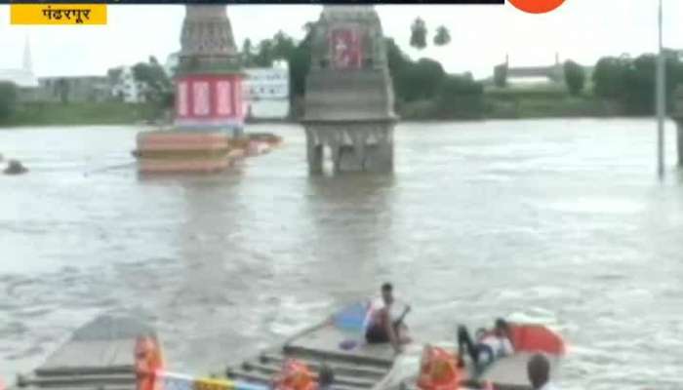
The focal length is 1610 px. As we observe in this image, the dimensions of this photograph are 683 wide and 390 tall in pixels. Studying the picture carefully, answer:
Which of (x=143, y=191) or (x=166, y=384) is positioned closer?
(x=166, y=384)

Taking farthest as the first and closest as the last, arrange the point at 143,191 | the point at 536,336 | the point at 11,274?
the point at 143,191 > the point at 11,274 > the point at 536,336

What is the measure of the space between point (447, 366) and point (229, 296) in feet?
38.7

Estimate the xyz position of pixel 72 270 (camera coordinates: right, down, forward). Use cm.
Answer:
(-472, 133, 2825)

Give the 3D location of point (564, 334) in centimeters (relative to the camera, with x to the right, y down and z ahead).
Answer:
(279, 175, 2012)

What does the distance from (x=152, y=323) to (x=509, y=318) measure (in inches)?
187

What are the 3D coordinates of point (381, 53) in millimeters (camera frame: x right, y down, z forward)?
(1355, -4869, 55188)

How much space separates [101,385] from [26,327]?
709 cm

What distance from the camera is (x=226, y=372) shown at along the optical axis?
1538 centimetres

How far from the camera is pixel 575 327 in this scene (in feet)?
68.2

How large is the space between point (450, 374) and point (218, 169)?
155ft

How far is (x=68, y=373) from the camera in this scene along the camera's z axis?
49.9ft

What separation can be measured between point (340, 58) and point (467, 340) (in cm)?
3890

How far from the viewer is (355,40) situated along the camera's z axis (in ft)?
178

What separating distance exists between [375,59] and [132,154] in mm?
16736

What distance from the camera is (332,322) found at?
695 inches

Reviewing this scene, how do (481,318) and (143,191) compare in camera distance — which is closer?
(481,318)

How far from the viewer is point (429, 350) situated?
13.5 meters

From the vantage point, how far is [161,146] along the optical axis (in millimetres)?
60094

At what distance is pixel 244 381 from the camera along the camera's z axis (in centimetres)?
1479

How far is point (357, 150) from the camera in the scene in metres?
54.6

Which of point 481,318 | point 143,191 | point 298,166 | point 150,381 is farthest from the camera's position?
point 298,166

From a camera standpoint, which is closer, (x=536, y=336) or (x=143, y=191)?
(x=536, y=336)
